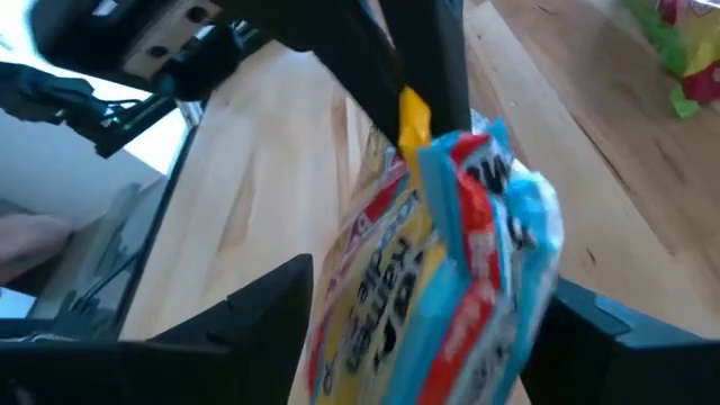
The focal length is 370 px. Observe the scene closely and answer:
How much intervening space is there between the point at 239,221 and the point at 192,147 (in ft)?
0.685

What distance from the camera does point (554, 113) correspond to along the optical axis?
189mm

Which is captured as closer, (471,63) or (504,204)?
(504,204)

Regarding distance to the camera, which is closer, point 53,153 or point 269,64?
point 269,64

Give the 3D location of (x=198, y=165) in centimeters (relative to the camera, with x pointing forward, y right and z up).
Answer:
(41.0, -19.0, 4.3)

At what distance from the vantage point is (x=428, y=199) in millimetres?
66

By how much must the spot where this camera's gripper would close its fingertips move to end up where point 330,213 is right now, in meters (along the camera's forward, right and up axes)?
(0.132, -0.035, 0.012)

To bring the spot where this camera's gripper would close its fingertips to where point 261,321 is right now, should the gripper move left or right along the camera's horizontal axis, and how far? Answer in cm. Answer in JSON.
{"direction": "left", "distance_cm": 3.0}

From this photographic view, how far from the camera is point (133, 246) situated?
1.201 ft

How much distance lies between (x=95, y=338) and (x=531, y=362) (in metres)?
0.338

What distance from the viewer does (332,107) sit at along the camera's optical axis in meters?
0.318

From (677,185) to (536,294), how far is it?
0.120 m

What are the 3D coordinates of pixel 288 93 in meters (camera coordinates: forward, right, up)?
(0.384, -0.082, 0.116)

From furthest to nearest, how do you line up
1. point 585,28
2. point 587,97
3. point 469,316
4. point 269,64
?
1. point 269,64
2. point 585,28
3. point 587,97
4. point 469,316

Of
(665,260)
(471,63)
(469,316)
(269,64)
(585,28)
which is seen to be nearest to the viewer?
(469,316)

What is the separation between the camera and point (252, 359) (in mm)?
65

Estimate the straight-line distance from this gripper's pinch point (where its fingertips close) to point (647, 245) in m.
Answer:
0.096

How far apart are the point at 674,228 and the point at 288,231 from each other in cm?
20.7

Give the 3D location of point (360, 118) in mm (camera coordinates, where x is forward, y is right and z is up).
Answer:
(284, -5, 66)

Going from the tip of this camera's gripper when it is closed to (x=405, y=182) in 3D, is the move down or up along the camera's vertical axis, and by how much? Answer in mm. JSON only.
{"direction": "up", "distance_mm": 23}

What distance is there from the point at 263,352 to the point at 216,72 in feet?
0.388

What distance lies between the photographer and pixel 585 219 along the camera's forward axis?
0.151 m

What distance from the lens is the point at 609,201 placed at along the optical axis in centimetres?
14.9

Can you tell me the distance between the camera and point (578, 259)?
14.4 cm

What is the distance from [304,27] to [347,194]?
0.546 ft

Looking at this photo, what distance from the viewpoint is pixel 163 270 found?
320mm

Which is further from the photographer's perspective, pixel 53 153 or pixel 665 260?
pixel 53 153
